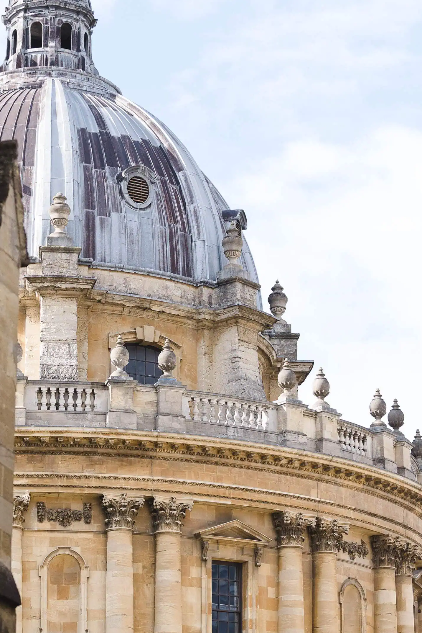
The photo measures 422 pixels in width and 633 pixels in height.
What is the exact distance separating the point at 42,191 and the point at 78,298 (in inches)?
146

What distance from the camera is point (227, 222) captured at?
55046mm

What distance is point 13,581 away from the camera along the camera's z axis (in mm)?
17229

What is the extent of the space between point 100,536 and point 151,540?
1.19 metres

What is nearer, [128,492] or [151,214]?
[128,492]

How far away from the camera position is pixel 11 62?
58.5m

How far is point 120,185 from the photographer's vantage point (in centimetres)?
5303

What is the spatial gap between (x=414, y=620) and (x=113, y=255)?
12.7m

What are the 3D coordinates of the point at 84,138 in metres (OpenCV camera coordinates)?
(-3.51, -4.95, 53.24)

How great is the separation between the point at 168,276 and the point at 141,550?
9.29 meters

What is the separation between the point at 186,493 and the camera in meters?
45.4

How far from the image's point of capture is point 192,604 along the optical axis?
45376 mm

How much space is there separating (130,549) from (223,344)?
8636 millimetres

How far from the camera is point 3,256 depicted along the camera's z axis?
711 inches

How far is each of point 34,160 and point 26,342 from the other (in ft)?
18.1

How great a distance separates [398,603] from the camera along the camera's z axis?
49.9 metres

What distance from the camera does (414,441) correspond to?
5467 cm

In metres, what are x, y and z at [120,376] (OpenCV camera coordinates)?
(-2.13, 1.43, 45.37)

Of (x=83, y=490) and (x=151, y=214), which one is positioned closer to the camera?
(x=83, y=490)

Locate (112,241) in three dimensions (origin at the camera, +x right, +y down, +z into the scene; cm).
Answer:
(-266, -203, 5199)
